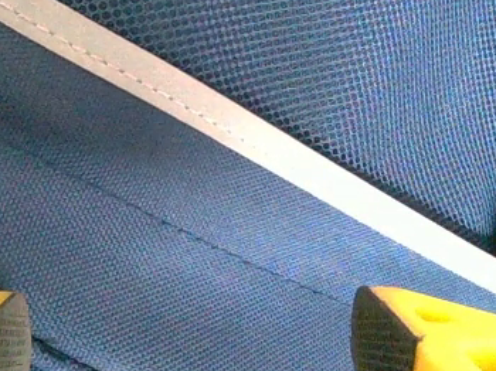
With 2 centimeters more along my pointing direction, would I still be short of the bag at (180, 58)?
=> Yes.
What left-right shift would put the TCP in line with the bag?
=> 0.2 centimeters to the left.
